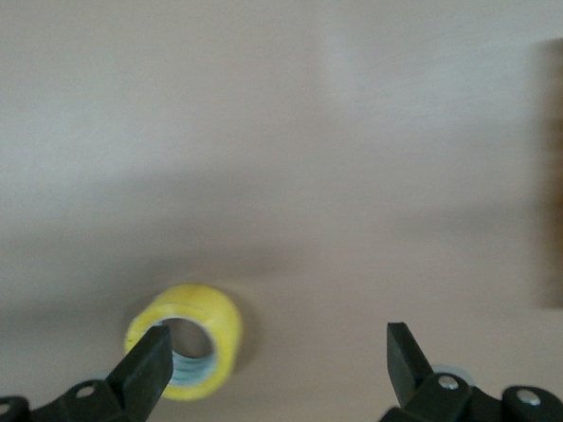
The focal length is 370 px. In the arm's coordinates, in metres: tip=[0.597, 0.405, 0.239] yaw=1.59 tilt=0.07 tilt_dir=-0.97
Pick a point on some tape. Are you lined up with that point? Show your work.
Tape: at (199, 303)
Where the gripper would land: (305, 218)
Gap right in the picture ≈ -0.106 m
Gap up in the picture ≈ -0.079 m
Picture right, in the arm's axes = (cos(yaw), sin(yaw)) = (cos(1.59), sin(1.59)) = (-0.019, 1.000)
Picture up, in the arm's axes = (-sin(yaw), cos(yaw)) = (-1.000, -0.019)
Move = gap right * picture right + gap up * picture up = -0.106 * (-0.019, 1.000) + (-0.079) * (-1.000, -0.019) = (0.081, -0.104) m
Goal = tip + move = (0.597, 0.405) + (0.081, -0.104) = (0.678, 0.301) m
Distance to move = sqrt(0.081^2 + (-0.104)^2) = 0.132 m
Lined up (within 0.02 m)? 0.132 >= 0.02, so no
